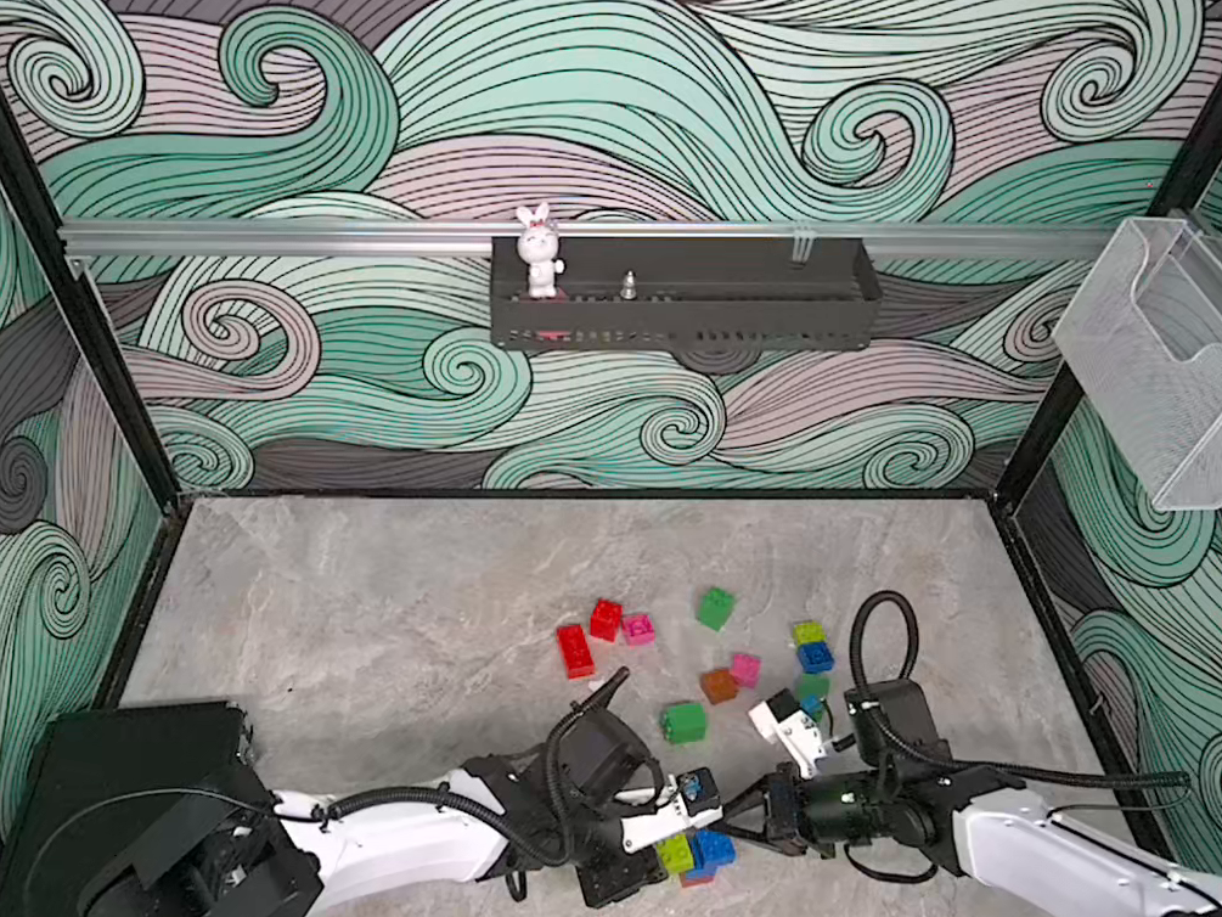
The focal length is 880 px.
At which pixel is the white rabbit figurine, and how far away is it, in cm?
(538, 238), 90.6 cm
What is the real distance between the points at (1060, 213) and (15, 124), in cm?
109.9
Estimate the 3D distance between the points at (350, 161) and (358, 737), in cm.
62.0
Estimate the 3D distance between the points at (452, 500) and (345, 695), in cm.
32.8
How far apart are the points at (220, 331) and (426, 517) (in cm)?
34.7
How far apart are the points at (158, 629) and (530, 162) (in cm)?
70.3
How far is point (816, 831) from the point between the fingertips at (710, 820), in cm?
10.7
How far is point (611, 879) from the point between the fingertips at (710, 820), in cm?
12.8
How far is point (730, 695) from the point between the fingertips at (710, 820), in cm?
21.7
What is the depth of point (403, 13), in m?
0.82
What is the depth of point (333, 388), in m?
1.16
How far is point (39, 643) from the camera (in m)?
0.98
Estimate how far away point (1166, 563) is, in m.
0.97
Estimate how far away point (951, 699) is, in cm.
102.4
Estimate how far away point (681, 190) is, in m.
0.95
